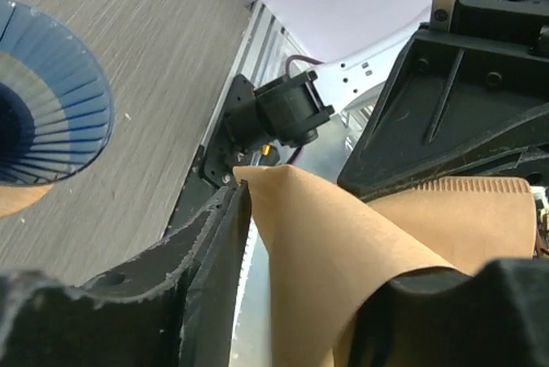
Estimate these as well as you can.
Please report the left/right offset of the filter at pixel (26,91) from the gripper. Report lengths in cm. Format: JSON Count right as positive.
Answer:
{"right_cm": -14}
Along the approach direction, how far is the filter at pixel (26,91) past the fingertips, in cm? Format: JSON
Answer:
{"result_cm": 9}
